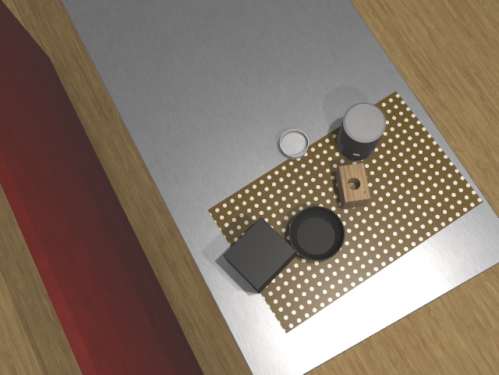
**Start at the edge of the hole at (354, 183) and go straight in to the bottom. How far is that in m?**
0.033

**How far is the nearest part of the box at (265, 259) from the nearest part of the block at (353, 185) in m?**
0.125

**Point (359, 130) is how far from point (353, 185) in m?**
0.113

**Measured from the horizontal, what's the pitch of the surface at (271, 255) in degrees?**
0

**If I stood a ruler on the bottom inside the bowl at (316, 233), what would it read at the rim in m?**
0.029

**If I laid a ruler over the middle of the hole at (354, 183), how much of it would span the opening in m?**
0.023

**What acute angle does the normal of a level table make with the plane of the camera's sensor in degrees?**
75

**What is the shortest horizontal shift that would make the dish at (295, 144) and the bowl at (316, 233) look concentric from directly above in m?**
0.180

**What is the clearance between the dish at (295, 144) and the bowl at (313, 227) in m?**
0.104

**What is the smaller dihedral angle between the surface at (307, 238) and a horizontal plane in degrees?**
0

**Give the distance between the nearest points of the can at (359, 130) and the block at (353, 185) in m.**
0.020

